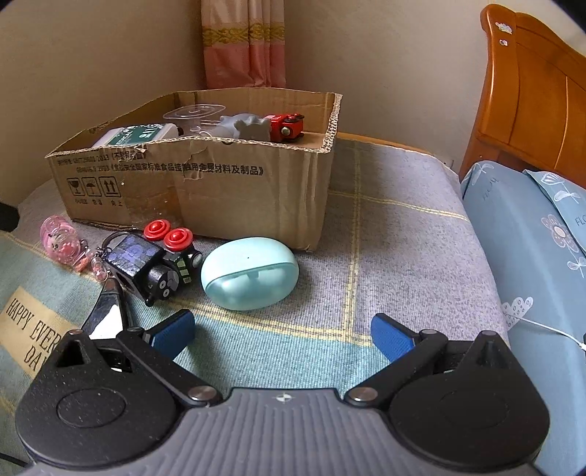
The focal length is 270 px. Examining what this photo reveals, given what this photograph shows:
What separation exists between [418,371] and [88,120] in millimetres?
594

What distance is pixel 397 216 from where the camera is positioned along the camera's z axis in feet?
0.77

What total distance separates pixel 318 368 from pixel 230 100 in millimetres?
361

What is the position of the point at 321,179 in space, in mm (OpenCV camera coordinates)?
(22, -41, 150)

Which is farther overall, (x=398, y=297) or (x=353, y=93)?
(x=353, y=93)

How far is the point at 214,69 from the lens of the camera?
63.6 cm

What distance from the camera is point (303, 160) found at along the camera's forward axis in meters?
0.14

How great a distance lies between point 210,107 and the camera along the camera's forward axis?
1.030 feet

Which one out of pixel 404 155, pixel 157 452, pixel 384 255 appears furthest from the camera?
pixel 404 155

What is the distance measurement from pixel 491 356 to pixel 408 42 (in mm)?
1045

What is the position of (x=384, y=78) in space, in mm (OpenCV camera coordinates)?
(364, -624, 795)

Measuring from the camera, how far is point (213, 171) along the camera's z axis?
156 mm

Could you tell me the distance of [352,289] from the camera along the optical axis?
17.2 centimetres

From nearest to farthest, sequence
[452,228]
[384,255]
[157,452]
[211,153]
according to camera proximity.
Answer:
1. [157,452]
2. [211,153]
3. [384,255]
4. [452,228]

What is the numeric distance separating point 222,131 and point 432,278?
21.3cm

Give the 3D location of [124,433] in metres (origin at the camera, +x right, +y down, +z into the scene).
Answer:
(-0.031, 0.036, 0.038)

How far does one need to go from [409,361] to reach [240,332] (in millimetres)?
100

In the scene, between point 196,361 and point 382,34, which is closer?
point 196,361

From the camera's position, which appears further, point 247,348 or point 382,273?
point 382,273

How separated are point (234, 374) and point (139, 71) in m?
0.65

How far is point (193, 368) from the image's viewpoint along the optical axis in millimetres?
129

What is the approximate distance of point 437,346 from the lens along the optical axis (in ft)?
0.25

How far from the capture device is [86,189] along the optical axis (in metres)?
0.18
